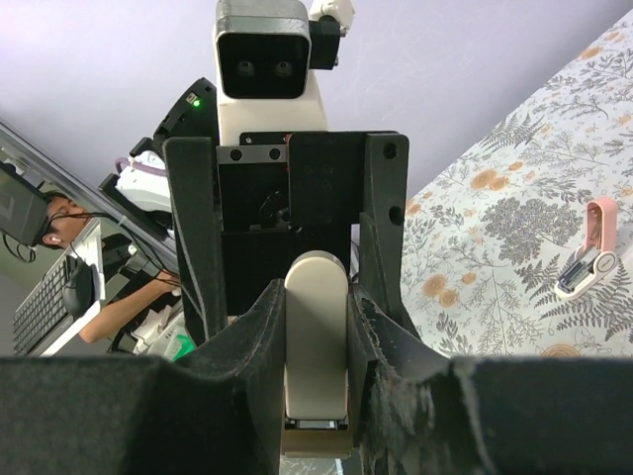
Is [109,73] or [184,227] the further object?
[109,73]

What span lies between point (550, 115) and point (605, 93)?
0.079 metres

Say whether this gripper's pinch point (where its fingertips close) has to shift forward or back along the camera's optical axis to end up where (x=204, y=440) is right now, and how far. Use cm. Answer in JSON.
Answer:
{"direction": "back", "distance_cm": 9.8}

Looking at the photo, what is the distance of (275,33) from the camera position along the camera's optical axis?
0.166 metres

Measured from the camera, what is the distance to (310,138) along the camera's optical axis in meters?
0.196

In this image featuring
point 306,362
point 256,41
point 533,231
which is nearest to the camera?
point 306,362

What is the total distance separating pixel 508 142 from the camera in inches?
26.58

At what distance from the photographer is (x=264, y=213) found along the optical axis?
208 millimetres

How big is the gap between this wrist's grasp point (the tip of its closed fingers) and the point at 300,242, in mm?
63

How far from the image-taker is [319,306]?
13.2cm

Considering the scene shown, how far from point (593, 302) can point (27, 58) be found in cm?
89.6

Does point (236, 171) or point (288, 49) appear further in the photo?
point (236, 171)

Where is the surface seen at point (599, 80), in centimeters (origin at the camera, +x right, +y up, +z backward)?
(44.5, 25.7, -60.9)

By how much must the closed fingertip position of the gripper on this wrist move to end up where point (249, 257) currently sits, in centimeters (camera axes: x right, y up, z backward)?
(-3.6, 1.0, -5.6)

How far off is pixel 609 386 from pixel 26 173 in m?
0.893

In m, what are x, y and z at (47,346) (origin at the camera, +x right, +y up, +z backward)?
(-0.541, -0.208, -0.761)

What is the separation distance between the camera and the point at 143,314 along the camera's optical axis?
1.424 m

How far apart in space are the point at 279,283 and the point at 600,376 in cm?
11.4

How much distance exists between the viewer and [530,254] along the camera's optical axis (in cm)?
48.4

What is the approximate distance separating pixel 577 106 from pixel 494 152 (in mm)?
138

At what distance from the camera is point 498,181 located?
625 mm

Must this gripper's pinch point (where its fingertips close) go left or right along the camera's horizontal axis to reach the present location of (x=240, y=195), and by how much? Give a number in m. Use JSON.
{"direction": "left", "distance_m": 0.041}

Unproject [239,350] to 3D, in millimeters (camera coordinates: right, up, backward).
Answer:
(-17, -23, -81)

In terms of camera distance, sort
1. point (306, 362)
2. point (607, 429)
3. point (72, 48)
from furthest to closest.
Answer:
point (72, 48)
point (306, 362)
point (607, 429)

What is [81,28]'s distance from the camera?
636 mm

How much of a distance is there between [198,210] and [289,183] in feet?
0.164

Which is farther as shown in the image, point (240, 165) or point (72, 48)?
point (72, 48)
